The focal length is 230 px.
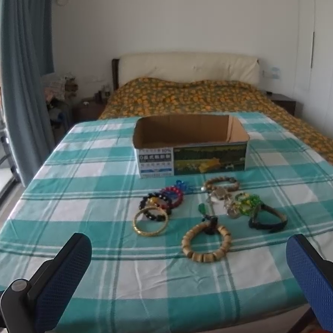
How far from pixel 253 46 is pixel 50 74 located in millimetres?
2513

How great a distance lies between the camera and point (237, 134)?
0.663m

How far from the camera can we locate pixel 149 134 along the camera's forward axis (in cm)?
72.5

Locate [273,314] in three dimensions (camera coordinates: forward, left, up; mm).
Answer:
(272, -157, -225)

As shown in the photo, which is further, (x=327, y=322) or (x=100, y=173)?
(x=100, y=173)

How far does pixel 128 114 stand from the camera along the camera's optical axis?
205.9 centimetres

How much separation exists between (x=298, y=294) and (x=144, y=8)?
9.361 ft

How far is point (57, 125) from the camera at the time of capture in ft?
7.428

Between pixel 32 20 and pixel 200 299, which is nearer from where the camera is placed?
pixel 200 299

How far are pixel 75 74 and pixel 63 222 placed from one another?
2.638 m

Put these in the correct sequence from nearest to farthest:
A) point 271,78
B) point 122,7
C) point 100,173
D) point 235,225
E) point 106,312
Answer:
point 106,312, point 235,225, point 100,173, point 122,7, point 271,78

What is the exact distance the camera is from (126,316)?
0.871 feet

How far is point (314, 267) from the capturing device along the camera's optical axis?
74 millimetres

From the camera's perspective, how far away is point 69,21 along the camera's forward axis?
7.310 ft

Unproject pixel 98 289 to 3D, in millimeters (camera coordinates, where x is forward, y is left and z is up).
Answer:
(304, 107, -184)

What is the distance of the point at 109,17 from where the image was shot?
2.258 metres

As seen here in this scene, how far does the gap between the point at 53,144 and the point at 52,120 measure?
27.3 cm

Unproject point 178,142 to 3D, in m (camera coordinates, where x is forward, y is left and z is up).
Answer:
(0.745, -0.037, 0.076)

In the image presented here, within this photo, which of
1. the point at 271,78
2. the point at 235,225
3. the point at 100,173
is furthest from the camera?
the point at 271,78

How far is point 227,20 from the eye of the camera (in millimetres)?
2332

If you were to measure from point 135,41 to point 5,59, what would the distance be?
4.971 feet

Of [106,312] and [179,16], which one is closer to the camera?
[106,312]

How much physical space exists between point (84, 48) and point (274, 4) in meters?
2.430
